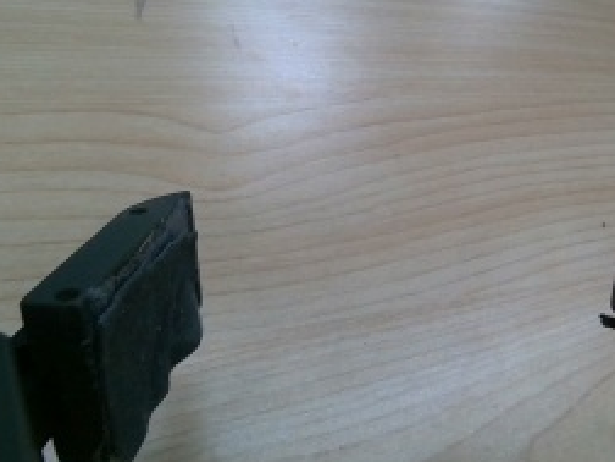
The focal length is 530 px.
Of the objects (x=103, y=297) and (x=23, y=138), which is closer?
(x=103, y=297)

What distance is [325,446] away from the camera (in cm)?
11.6

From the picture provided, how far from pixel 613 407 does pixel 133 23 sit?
20.2 centimetres

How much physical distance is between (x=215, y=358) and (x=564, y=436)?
0.086 meters

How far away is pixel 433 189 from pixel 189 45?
4.11 inches

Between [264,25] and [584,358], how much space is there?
16.8cm

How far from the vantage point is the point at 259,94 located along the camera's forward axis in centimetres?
18.7

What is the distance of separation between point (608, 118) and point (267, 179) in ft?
0.503

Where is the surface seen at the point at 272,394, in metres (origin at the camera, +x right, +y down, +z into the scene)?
(-0.008, 0.037, 0.122)

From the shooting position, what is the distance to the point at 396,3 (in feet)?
0.805

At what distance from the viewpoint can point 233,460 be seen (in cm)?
11.2

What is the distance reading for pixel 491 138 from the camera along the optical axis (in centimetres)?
19.3

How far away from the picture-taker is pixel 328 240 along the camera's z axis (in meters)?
0.152

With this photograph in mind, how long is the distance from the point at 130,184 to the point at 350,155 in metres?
0.068

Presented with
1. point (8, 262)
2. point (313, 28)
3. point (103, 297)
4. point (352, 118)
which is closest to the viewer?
point (103, 297)

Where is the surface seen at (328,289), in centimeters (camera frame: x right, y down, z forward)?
(0.6, 1.5, 14.2)

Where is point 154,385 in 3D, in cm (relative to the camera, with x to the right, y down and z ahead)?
(-2.3, 2.3, 8.3)

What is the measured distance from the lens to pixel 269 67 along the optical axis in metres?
0.198

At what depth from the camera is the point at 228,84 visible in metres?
0.188

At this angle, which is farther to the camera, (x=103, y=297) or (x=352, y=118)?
(x=352, y=118)

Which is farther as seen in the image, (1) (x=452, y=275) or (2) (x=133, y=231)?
(1) (x=452, y=275)

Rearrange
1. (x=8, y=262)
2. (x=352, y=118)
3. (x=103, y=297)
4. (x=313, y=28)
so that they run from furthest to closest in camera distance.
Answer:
(x=313, y=28) > (x=352, y=118) > (x=8, y=262) > (x=103, y=297)

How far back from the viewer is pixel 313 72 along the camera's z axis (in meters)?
0.201
